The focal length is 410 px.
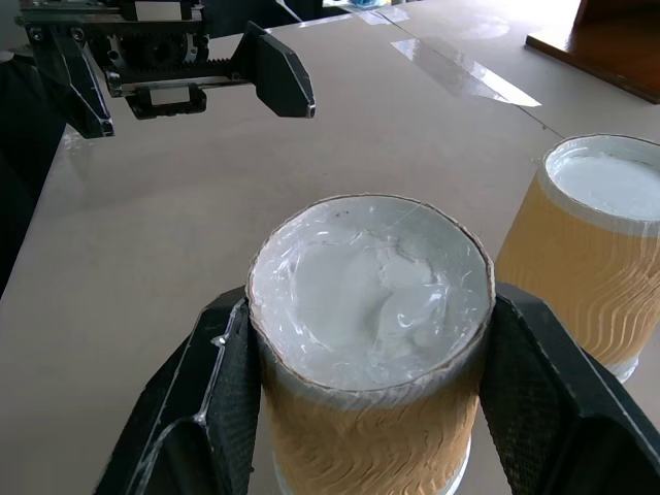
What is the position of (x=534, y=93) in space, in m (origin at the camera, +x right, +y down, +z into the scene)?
(0.187, -0.138, 0.360)

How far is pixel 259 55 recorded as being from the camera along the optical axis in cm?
19.7

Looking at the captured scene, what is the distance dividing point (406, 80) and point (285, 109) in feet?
0.844

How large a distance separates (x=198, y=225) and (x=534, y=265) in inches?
8.00

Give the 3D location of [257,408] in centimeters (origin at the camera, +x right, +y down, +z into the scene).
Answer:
(-1.5, 3.5, 8.8)

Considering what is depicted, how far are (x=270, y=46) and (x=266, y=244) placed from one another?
5.11 inches

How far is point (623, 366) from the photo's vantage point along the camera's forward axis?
0.160m

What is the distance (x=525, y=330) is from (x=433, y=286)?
0.068 ft

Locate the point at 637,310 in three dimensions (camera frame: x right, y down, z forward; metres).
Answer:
(0.110, 0.022, 0.141)

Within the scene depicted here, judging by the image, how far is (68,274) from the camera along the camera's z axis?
9.89 inches

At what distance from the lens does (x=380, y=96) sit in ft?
1.255

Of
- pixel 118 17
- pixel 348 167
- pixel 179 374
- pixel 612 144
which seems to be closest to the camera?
pixel 179 374

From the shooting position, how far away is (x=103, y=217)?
29.0 centimetres

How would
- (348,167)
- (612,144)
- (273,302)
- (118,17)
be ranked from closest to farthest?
(273,302) < (612,144) < (118,17) < (348,167)

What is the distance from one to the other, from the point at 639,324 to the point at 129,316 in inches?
9.26

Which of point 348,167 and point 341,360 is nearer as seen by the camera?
point 341,360

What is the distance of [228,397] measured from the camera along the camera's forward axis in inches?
2.71

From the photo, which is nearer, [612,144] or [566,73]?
[612,144]

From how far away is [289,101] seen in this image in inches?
7.26

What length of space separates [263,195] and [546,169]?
188 millimetres

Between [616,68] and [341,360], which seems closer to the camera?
[341,360]

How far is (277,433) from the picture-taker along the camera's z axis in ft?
0.315

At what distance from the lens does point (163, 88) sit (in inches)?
7.74
